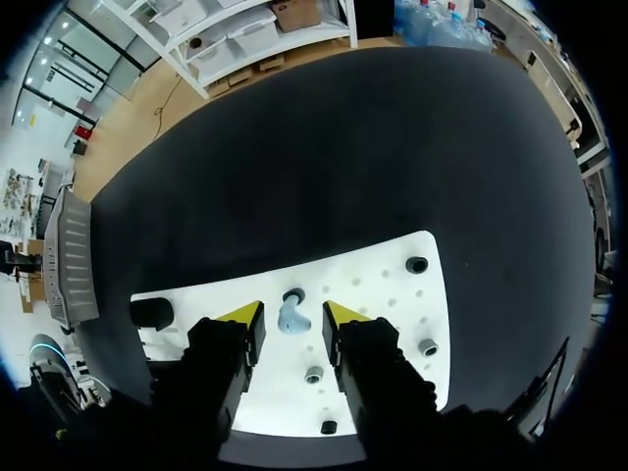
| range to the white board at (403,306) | 0.12m |
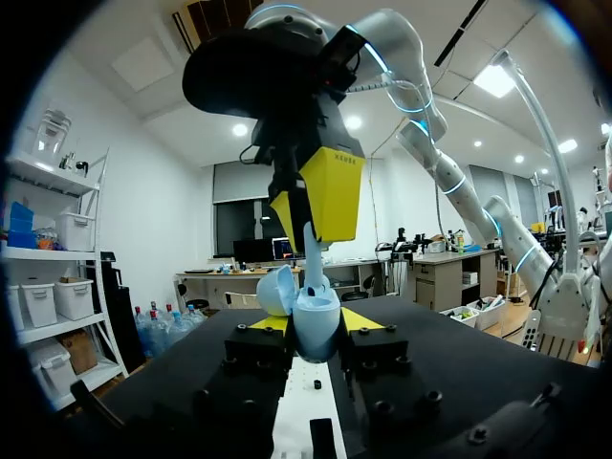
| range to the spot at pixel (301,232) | 0.11m |
